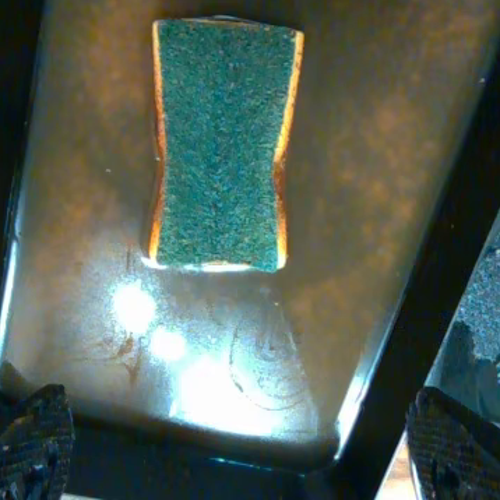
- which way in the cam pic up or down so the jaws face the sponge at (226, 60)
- Up.
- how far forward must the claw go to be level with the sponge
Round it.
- 4 in.
